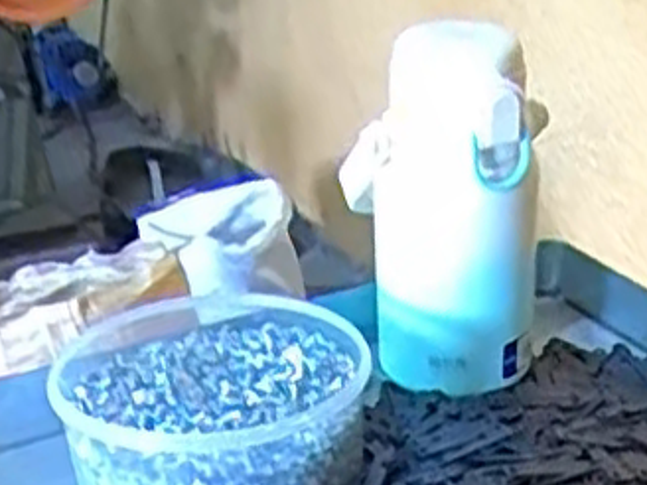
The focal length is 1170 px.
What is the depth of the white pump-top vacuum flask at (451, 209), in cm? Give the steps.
Opposite edges: (441, 19), (441, 393)
True size ≈ 20.7 cm
Size in the image = 393 − 19 = 374 px
Depth = focal length × true size / size in the image = 1170 × 20.7 / 374 = 64.8 cm
